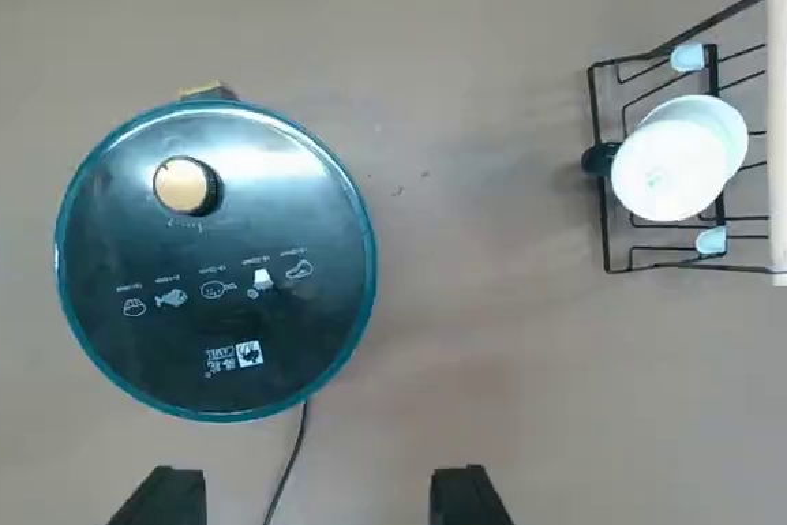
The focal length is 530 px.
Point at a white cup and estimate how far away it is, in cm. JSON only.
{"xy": [675, 161], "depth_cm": 43.7}
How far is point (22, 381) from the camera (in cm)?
62.5
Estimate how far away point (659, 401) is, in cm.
62.3
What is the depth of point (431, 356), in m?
0.62
